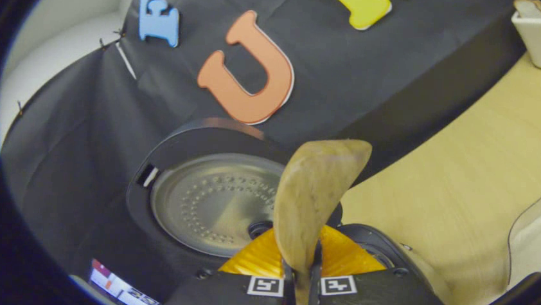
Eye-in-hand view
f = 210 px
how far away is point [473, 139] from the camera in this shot 320 millimetres
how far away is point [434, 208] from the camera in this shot 309 millimetres
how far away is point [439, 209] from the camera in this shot 295 millimetres
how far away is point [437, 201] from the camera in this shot 315 millimetres
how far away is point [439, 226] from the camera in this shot 268 millimetres
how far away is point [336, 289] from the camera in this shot 62 millimetres
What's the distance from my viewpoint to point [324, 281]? 69 millimetres
